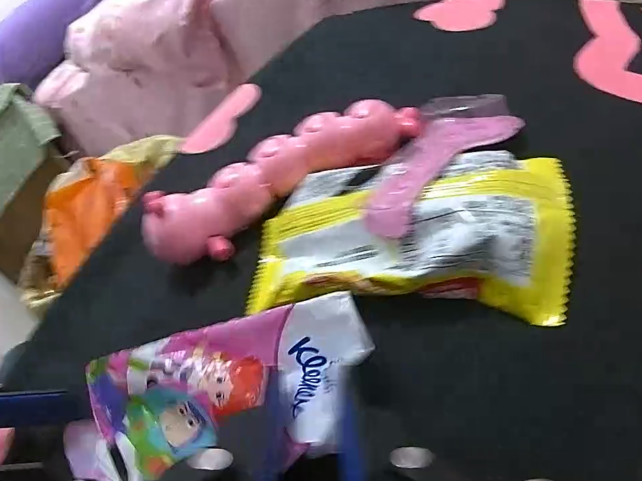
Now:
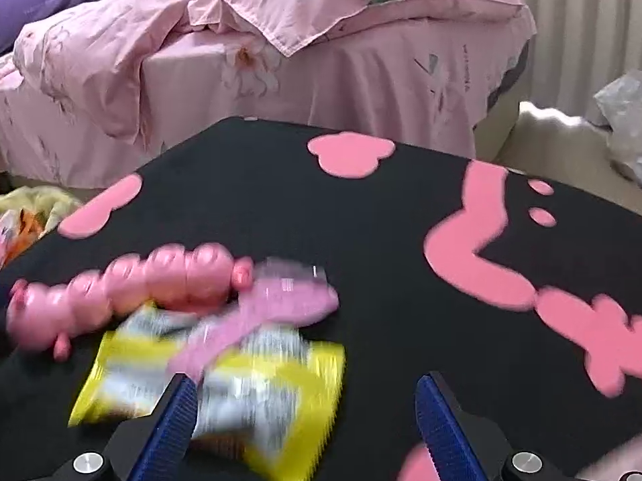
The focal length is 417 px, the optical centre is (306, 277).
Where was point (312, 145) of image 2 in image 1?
[420, 14]
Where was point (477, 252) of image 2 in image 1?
[627, 68]
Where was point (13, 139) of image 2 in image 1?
[96, 136]
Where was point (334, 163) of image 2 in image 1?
[450, 22]
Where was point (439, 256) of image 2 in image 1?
[594, 74]
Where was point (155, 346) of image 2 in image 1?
[339, 200]
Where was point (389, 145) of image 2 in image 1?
[498, 0]
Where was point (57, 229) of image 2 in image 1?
[177, 154]
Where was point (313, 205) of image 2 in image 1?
[450, 57]
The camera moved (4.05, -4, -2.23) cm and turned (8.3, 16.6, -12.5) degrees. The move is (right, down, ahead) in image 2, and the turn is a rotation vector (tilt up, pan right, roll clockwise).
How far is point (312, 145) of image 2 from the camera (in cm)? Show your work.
In image 1: (420, 14)
Lens distortion: too large to triangulate
Estimated depth ≈ 35.6 cm
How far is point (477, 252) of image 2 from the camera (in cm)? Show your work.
In image 1: (627, 68)
Lens distortion: too large to triangulate
Estimated depth ≈ 24.6 cm
